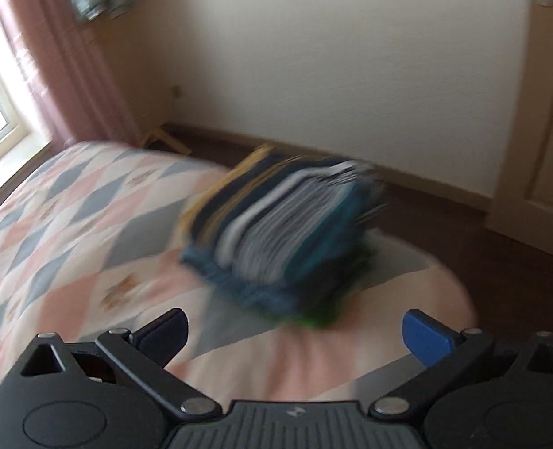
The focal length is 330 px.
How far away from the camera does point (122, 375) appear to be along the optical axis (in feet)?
0.246

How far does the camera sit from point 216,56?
1.537 meters

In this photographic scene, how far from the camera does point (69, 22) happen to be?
129.7 centimetres

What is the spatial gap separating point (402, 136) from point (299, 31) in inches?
23.89

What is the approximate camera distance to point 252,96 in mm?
1604

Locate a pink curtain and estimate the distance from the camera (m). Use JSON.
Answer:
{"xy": [59, 60], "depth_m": 1.341}

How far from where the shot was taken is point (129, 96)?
183.3 cm

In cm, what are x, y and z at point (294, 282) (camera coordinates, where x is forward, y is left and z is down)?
(38.4, -2.0, 6.7)

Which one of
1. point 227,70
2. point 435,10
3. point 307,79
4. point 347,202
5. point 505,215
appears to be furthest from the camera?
point 227,70

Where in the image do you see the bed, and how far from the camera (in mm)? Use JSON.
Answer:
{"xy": [59, 233], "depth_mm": 741}

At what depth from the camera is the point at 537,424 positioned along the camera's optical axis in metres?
0.041

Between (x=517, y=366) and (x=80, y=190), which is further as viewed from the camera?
(x=80, y=190)

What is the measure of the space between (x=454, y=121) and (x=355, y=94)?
418 millimetres

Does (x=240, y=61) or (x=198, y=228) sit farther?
(x=240, y=61)

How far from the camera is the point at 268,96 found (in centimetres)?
153.8

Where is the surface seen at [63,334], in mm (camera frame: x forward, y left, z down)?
(505, 405, 201)

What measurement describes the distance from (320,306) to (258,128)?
1455 mm

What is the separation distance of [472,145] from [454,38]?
0.424m

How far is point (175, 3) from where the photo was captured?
1.387 m
